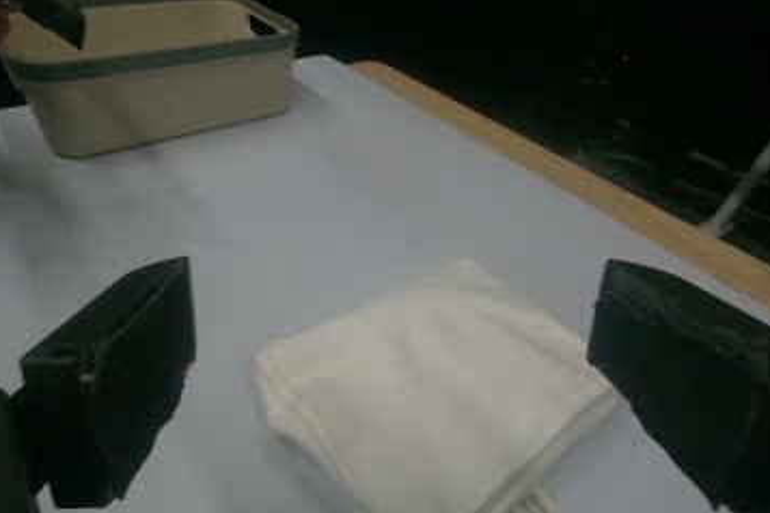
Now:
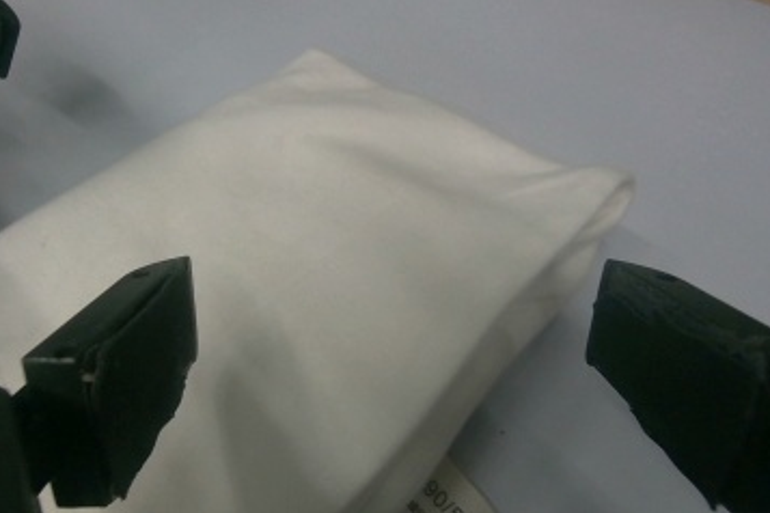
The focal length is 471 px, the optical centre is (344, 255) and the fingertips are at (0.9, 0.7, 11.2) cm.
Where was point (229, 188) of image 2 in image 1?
[438, 328]
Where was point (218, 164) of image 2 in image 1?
[431, 314]
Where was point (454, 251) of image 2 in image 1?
[556, 381]
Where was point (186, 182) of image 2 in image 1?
[415, 319]
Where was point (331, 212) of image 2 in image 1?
[492, 351]
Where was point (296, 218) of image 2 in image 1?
[475, 350]
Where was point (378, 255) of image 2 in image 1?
[519, 376]
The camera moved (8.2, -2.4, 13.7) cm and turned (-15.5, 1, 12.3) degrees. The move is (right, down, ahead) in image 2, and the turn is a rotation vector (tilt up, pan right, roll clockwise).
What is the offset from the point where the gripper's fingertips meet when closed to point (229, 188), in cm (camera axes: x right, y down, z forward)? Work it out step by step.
Same point in image 1: (438, 328)
Lens distortion: small
With the camera's turn undone = (438, 328) rotated by (15.5, -1, -12.3) degrees = (429, 180)
Parallax in x = 429 - 229 = 200 px
Pixels from centre = 429 - 344 = 85 px
Depth = (focal length × move right - pixels from centre × move ahead) / parallax = (471 × 8.2 - 85 × 13.7) / 200 = (3862.2 - 1164.5) / 200 = 2697.7 / 200 = 13.5 cm
Right of the camera = (x - centre x) × depth / focal length = (229 - 344) × 13.5 / 471 = -3.3 cm
Down from the camera = (y - centre y) × depth / focal length = (188 - 255) × 13.5 / 471 = -1.9 cm
From the fingertips = (right, down, depth) - fingertips = (-3.3, -1.9, 13.5) - (0.9, 0.7, 11.2) = (-4.2, -2.6, 2.3) cm
Between the fingers? no
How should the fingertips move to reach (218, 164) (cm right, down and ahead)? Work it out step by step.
Same point in image 1: (431, 314)
Lens distortion: small
With the camera's turn undone = (431, 314) rotated by (15.5, -1, -12.3) degrees = (420, 168)
Parallax in x = 420 - 218 = 202 px
Pixels from centre = 420 - 344 = 76 px
Depth = (focal length × move right - pixels from centre × move ahead) / parallax = (471 × 8.2 - 76 × 13.7) / 202 = (3862.2 - 1041.2) / 202 = 2821 / 202 = 14.0 cm
Right of the camera = (x - centre x) × depth / focal length = (218 - 344) × 14.0 / 471 = -3.7 cm
Down from the camera = (y - centre y) × depth / focal length = (164 - 255) × 14.0 / 471 = -2.7 cm
From the fingertips = (right, down, depth) - fingertips = (-3.7, -2.7, 14.0) - (0.9, 0.7, 11.2) = (-4.6, -3.4, 2.8) cm
Between the fingers? no
